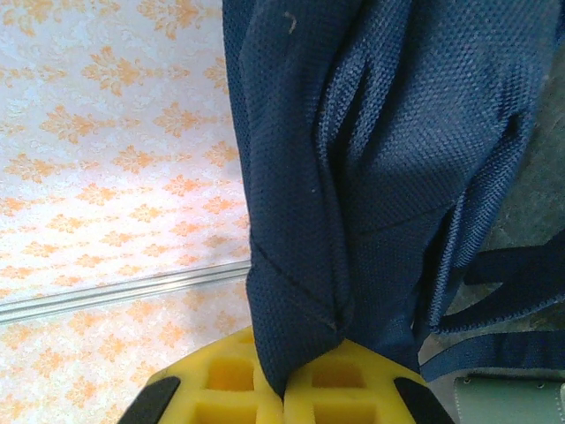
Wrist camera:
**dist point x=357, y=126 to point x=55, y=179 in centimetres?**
approximately 51.7 centimeters

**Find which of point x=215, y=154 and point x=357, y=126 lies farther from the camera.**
point x=215, y=154

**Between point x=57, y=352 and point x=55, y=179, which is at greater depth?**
point x=57, y=352

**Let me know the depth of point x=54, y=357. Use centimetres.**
approximately 71.2 centimeters

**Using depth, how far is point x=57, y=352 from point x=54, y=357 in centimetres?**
approximately 1.0 centimeters

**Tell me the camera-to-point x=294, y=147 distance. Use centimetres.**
approximately 6.5 centimeters

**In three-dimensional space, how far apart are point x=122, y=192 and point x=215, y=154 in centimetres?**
approximately 15.8 centimeters

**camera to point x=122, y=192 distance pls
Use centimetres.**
approximately 52.9 centimeters

